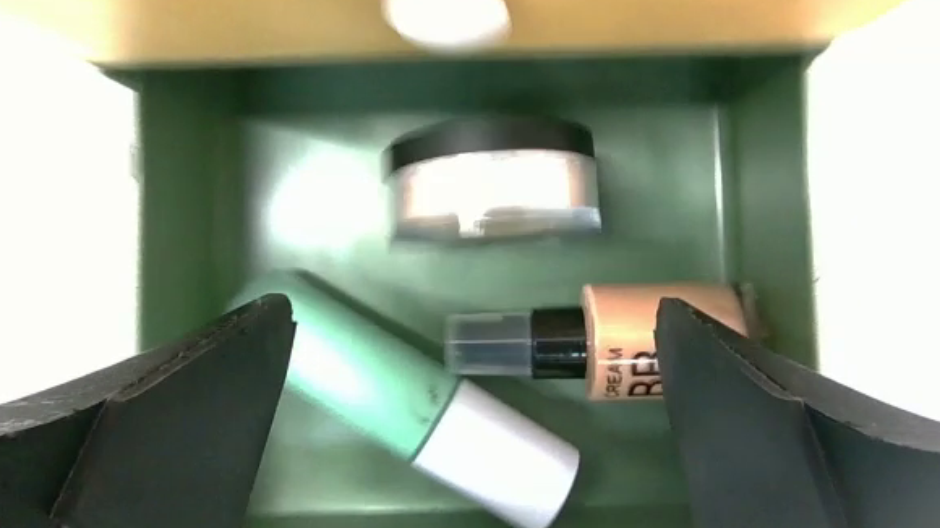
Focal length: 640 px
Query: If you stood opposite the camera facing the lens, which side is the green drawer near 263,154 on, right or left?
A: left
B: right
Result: B
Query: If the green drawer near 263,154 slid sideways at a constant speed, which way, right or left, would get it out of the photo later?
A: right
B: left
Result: A
